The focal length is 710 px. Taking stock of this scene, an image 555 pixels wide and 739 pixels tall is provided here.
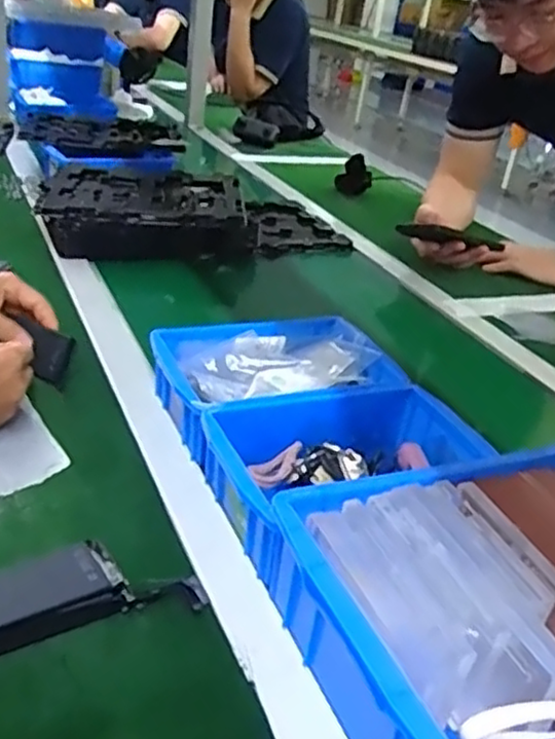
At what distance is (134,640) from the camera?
16.40 inches

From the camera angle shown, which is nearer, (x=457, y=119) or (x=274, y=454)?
(x=274, y=454)

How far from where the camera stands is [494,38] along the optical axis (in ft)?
3.536

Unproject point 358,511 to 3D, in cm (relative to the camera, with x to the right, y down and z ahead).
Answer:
(4.9, 8.6, 43.4)

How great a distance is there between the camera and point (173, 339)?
65.5 cm

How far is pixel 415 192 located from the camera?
1395 mm

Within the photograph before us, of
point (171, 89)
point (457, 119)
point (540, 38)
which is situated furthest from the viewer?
point (171, 89)

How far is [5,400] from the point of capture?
554mm

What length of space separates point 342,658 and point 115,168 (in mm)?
946

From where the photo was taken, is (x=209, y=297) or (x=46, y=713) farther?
(x=209, y=297)

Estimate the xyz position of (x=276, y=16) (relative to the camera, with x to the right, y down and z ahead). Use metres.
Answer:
(-0.002, -1.130, 2.300)

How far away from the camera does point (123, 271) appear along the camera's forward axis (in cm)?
97.6

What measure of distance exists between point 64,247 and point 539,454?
2.257 ft

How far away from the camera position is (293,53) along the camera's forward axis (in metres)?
2.345

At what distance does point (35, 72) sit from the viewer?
183.5 centimetres

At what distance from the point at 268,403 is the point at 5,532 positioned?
214 mm

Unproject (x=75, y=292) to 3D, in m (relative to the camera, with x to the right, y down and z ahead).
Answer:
(-0.261, -0.100, 0.918)

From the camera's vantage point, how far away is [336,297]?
42.92 inches

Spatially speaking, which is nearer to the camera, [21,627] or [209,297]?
[21,627]

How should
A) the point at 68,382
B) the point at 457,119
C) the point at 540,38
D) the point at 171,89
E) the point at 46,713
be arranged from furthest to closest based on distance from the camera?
1. the point at 171,89
2. the point at 457,119
3. the point at 540,38
4. the point at 68,382
5. the point at 46,713

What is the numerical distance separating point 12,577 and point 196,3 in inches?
67.99

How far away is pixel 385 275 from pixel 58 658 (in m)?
0.821

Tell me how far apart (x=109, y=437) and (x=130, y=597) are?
0.642 ft
